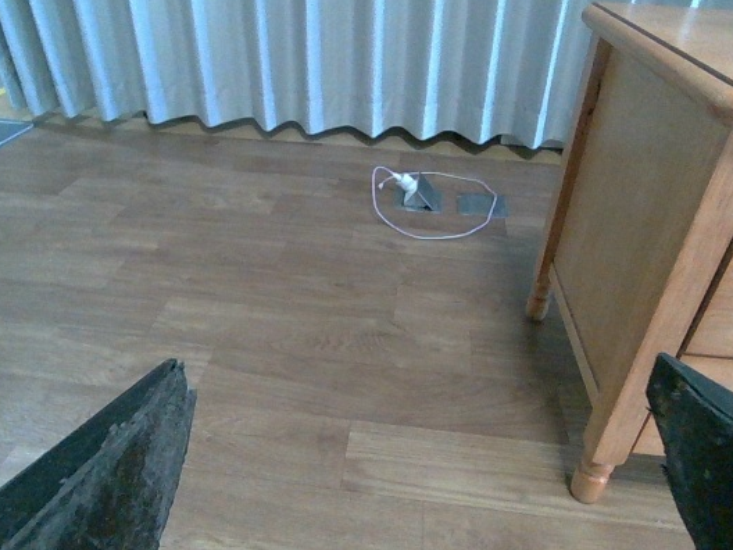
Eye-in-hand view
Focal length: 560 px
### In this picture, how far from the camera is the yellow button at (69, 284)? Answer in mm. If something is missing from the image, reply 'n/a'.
n/a

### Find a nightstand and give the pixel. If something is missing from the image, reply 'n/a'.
(636, 179)

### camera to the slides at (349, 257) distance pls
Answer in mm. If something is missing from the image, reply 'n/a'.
n/a

